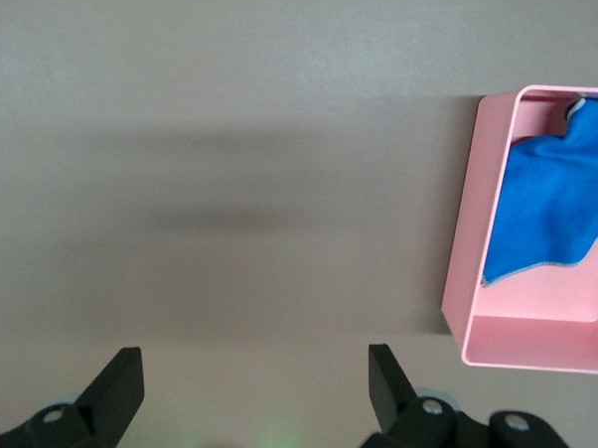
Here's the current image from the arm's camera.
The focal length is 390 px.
Operator: Straight-line distance, gripper fingertips to the pink bin @ (464, 270)? Measure in cm.
Robot: 38.6
